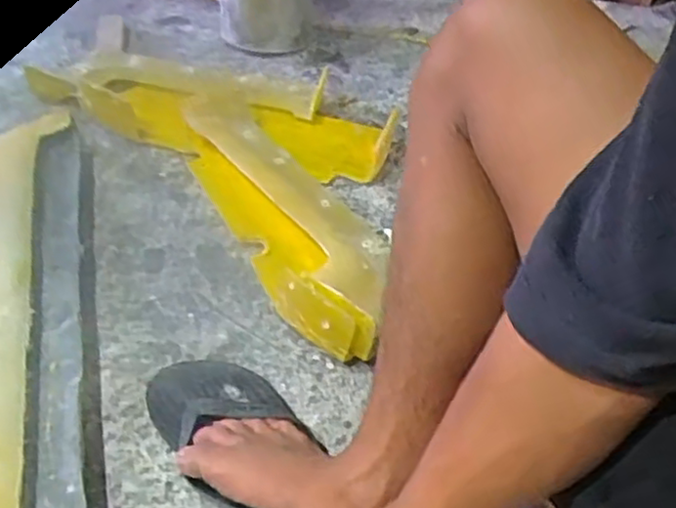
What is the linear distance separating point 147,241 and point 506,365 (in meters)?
0.613

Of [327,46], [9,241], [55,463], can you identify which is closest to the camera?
[55,463]

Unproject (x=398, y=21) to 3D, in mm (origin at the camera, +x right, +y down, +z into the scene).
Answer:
(120, -464, 1422)

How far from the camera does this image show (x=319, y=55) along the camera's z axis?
1.355 meters

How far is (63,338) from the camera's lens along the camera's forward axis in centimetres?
75.5

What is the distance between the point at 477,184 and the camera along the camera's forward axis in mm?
526

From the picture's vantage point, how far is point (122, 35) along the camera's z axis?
131.8 centimetres

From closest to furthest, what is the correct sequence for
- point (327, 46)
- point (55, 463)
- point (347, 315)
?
point (55, 463) → point (347, 315) → point (327, 46)

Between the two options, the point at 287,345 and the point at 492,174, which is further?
the point at 287,345

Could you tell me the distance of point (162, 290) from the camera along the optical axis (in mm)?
852

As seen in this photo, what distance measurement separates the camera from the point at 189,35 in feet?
4.456

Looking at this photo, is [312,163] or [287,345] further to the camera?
[312,163]

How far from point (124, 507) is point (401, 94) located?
0.775 m

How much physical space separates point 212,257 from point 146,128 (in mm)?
260

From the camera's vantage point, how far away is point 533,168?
0.525 meters

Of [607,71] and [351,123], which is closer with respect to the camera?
[607,71]

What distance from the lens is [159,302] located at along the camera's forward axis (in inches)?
33.06

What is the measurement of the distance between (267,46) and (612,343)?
106.2cm

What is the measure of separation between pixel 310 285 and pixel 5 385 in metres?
0.312

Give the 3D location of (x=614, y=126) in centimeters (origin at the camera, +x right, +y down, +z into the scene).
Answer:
(19.9, -9.1, 51.3)

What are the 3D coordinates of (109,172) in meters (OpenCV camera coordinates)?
(-0.318, -0.114, 0.996)

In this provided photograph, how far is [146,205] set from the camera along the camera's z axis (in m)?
0.956

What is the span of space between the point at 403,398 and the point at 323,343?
24.0 centimetres
